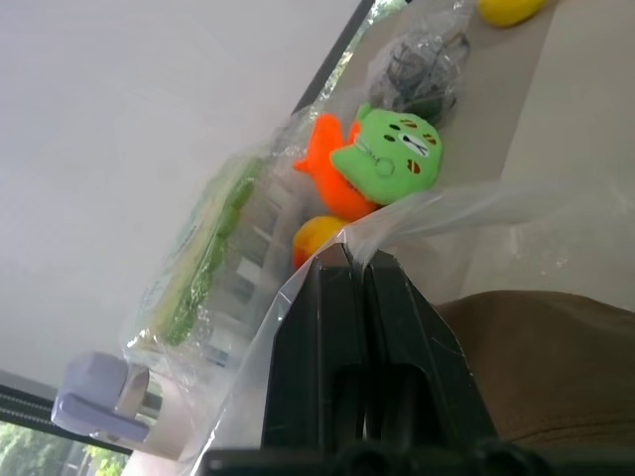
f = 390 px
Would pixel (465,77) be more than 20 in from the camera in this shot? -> nope
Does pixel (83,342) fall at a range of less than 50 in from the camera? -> yep
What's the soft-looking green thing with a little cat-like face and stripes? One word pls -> Toy
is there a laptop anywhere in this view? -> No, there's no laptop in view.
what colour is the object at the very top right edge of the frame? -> It's yellow.
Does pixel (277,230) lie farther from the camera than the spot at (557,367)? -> yep
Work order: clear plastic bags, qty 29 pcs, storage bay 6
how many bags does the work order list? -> 29 pcs
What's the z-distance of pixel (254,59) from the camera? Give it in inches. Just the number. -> 25
